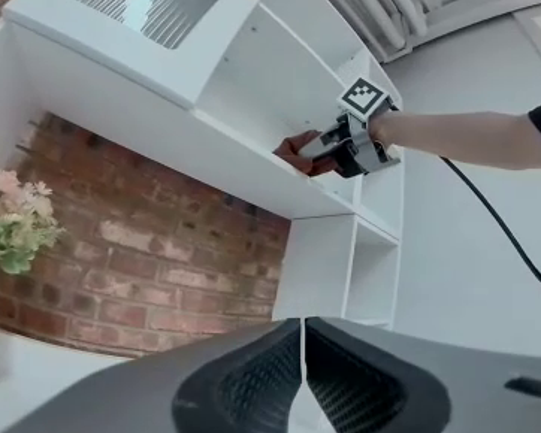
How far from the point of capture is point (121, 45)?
0.705 ft

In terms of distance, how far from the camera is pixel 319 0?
541 millimetres

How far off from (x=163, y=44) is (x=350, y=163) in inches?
13.98

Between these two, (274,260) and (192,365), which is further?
(274,260)

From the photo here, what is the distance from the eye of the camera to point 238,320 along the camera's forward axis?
25.75 inches

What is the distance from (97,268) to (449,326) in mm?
1189

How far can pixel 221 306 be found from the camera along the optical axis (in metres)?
0.628

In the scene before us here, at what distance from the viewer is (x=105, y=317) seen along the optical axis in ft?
1.471

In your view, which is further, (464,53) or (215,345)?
(464,53)

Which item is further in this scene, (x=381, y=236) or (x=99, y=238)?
(x=381, y=236)

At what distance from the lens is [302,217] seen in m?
0.651

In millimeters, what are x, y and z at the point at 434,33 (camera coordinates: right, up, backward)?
(1073, 1250, -1016)

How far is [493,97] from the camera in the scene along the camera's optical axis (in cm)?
74.6

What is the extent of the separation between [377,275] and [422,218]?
0.487 metres

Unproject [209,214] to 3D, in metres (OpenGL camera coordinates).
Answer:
(-0.169, 0.006, -0.626)

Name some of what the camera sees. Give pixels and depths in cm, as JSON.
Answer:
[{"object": "shelf", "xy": [253, 148], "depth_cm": 34.9}]

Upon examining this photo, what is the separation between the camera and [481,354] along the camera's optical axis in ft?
0.163

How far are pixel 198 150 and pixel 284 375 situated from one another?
381 millimetres
